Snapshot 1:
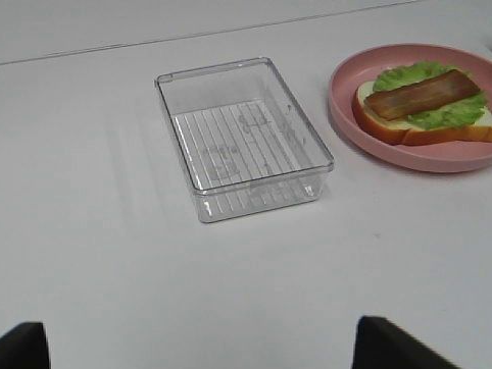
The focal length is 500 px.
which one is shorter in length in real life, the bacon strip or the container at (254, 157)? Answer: bacon strip
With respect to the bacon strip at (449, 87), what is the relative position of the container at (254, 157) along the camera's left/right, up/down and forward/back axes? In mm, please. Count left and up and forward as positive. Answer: [+213, -78, -15]
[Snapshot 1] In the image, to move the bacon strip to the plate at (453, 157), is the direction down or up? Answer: down
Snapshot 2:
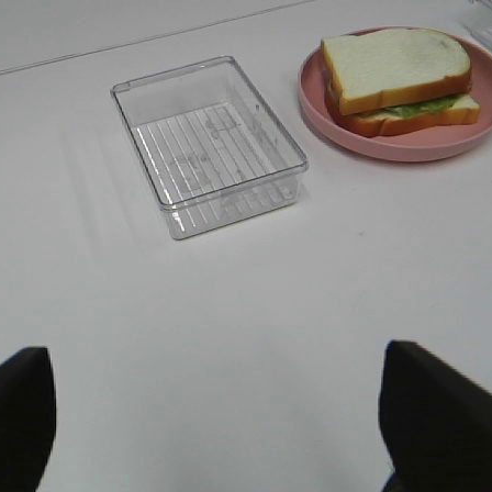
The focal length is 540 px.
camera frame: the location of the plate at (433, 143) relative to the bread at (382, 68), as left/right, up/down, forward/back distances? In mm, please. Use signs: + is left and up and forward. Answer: [-46, -75, -10]
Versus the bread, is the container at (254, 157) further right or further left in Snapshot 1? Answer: left
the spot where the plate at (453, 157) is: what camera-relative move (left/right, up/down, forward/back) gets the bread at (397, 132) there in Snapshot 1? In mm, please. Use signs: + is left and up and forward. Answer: [-55, -27, -6]
